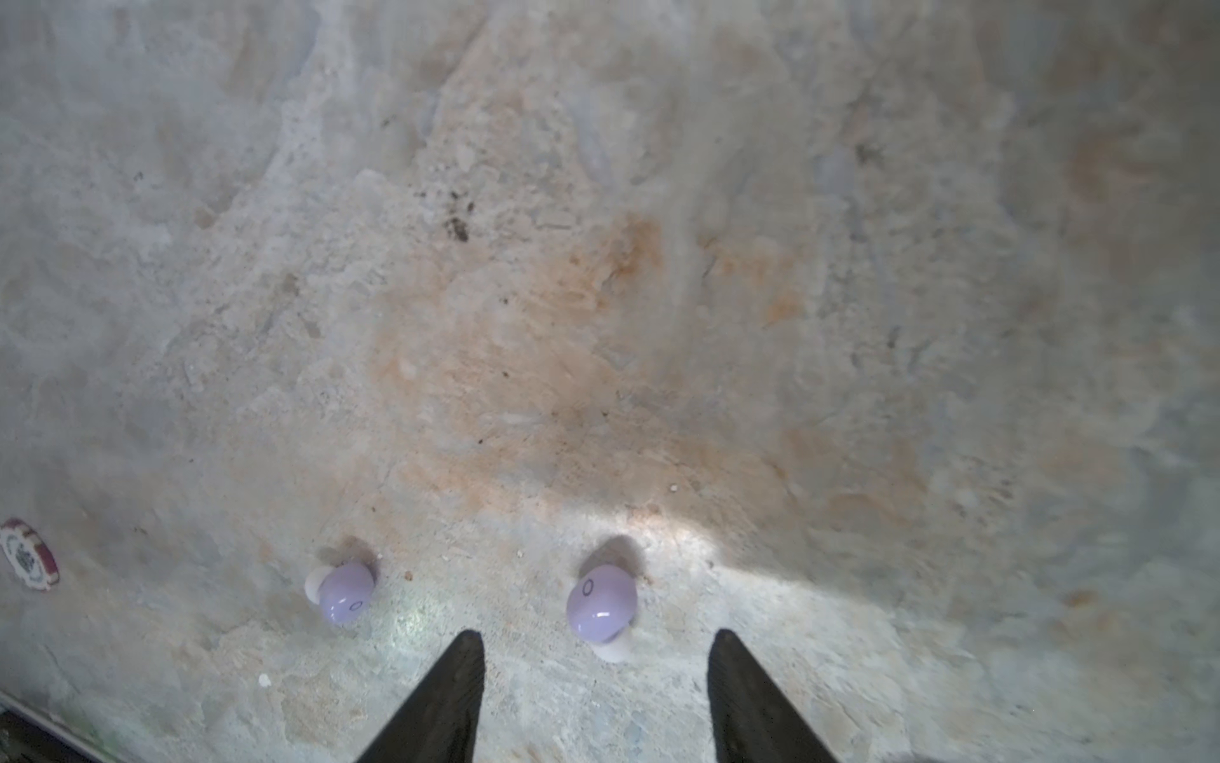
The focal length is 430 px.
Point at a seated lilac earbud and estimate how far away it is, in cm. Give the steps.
Pixel: (603, 599)
Edges: (567, 605), (633, 617)
Size in the image = sqrt((633 - 567)^2 + (617 - 605)^2) = 67 px
Physical size: about 1.8 cm
Depth = focal length * physical size / size in the image = 430 * 1.8 / 67 = 11.6 cm
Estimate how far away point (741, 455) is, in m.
0.10
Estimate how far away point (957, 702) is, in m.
0.10
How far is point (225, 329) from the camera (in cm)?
14.2
